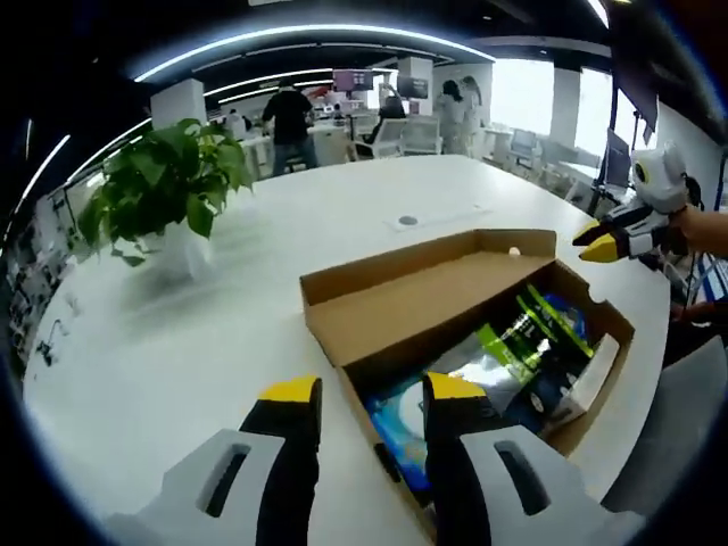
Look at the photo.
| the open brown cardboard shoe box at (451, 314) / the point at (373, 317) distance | 7.3 centimeters |
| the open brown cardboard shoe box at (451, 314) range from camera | 19.5 centimeters |
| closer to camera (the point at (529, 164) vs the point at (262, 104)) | the point at (529, 164) |
